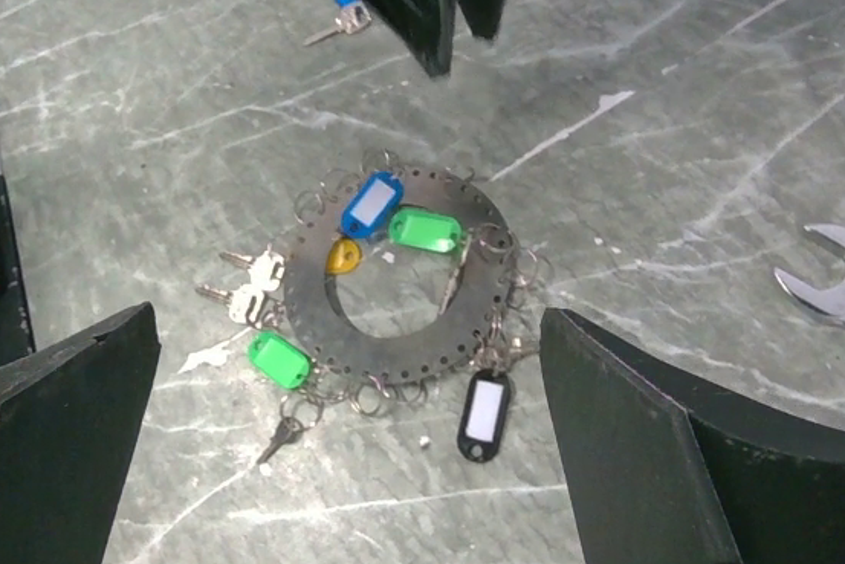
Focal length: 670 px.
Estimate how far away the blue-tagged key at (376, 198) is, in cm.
42.2
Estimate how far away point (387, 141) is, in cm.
44.0
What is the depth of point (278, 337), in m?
0.40
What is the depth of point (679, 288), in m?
0.34
